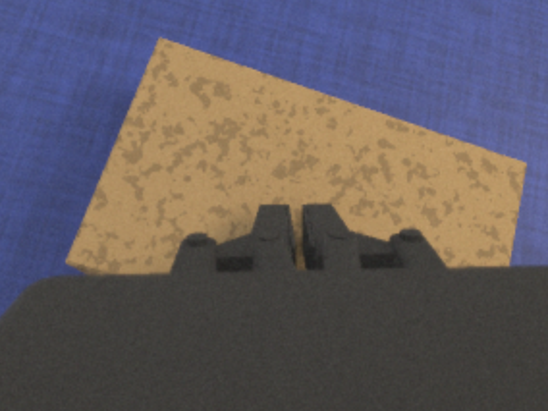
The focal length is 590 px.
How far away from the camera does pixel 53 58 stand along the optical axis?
198mm

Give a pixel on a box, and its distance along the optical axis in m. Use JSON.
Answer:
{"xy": [282, 151], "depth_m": 0.166}

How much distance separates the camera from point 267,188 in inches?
6.43

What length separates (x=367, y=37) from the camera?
0.217m

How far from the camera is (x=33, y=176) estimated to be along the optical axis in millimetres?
190
